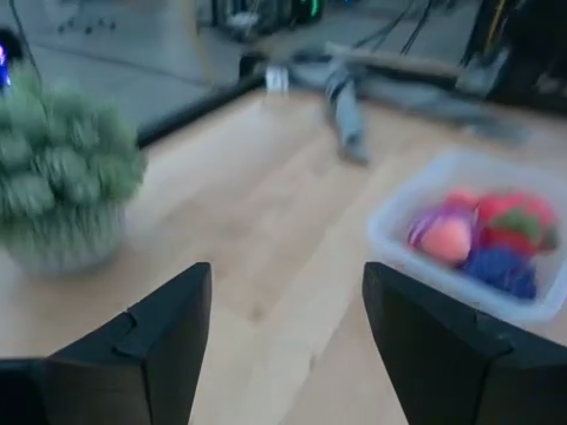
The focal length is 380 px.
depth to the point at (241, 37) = 393.6 cm.
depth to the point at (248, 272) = 30.1 cm.
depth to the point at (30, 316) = 25.4 cm.
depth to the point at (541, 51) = 55.9 cm.
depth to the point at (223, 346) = 24.6 cm.
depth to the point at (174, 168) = 42.1 cm.
